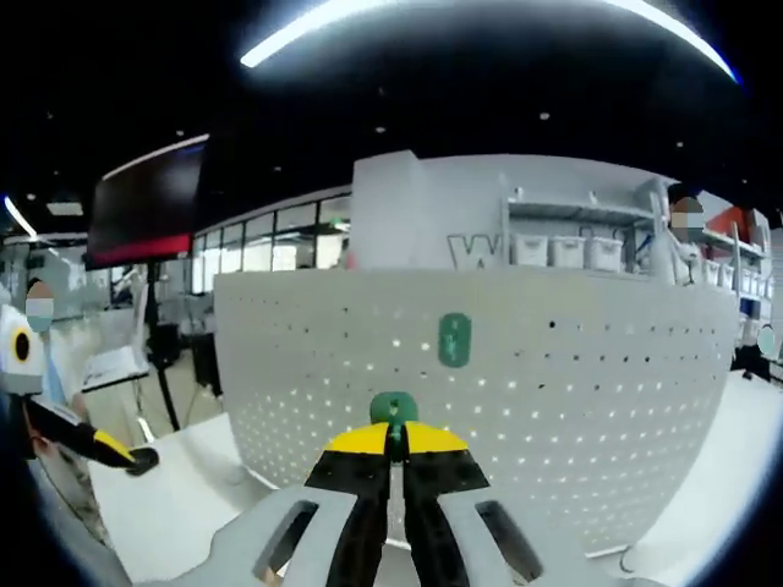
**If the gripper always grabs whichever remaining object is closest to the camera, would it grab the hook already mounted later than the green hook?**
yes

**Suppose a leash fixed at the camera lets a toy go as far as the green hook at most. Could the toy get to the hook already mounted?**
no

